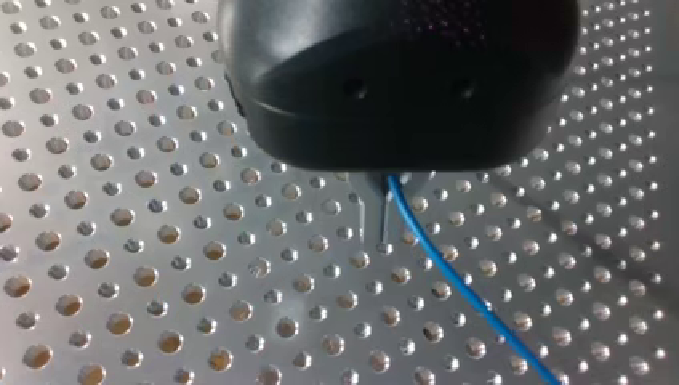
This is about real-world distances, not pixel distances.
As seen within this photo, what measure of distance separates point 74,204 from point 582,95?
0.943 ft

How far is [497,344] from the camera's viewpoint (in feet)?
0.713

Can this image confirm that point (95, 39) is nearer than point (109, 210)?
No

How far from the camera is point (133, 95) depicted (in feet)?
0.762

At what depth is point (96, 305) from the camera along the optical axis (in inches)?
7.37

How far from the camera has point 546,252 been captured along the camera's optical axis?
0.246 meters

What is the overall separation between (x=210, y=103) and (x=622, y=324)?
228 millimetres

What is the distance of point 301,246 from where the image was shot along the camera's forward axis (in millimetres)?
217

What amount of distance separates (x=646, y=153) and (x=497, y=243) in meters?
0.129

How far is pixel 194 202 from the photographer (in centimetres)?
21.5

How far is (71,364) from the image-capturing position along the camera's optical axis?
0.176 m

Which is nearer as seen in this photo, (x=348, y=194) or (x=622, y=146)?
(x=348, y=194)

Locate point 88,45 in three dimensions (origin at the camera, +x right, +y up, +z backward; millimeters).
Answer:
(-125, 79, -239)

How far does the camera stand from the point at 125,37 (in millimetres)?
246

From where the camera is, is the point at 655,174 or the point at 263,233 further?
the point at 655,174

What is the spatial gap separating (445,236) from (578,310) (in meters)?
0.072

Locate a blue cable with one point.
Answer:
(460,289)

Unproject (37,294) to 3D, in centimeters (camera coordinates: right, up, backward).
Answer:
(-11.6, -3.3, -18.4)
